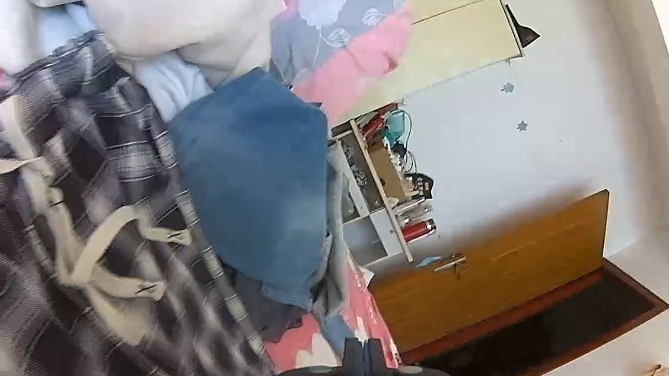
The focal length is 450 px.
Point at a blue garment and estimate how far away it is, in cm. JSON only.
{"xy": [249, 146], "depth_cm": 40.9}
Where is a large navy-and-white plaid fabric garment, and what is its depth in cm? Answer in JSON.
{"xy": [12, 349], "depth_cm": 15.3}
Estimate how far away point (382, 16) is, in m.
0.891
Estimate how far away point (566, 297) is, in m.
2.936
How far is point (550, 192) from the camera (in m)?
2.802
